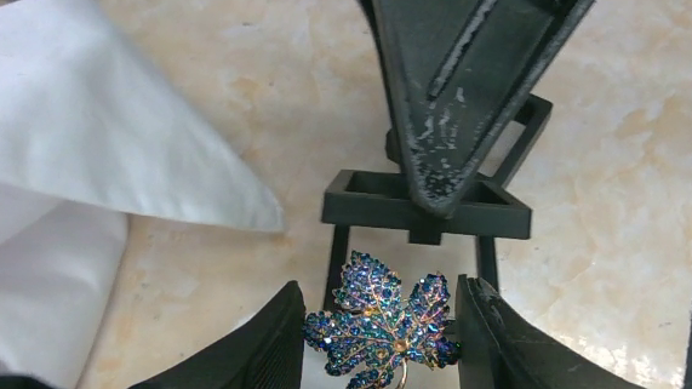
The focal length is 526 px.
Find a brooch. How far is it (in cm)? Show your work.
Location: (381, 341)
Opposite edges: (327, 358), (445, 280)
Size in the image = √((445 − 327)² + (358 − 280)²) = 141 px
Real size ≈ 3.8 cm
Distance from the camera = focal length × real size ÷ size in the image = 526 × 3.8 ÷ 141 = 14.2 cm
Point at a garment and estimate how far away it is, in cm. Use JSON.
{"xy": [13, 140], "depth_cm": 17.5}
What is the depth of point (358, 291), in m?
0.142
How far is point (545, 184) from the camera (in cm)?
28.9
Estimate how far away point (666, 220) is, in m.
0.277
